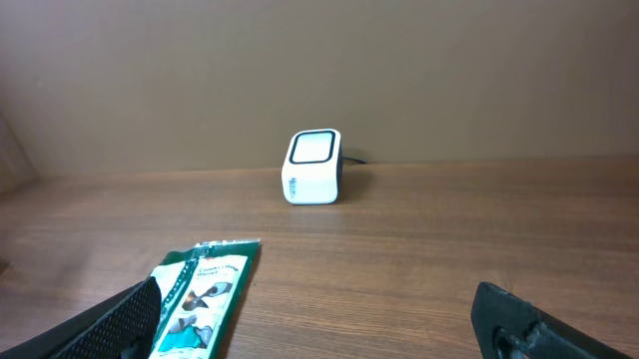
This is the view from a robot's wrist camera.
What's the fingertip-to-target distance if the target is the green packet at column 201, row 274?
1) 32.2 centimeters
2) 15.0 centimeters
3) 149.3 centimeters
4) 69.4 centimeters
1)
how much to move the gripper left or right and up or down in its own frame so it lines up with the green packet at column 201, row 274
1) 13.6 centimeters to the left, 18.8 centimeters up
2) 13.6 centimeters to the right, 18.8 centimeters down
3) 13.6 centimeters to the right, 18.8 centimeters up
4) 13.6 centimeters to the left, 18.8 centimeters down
4)
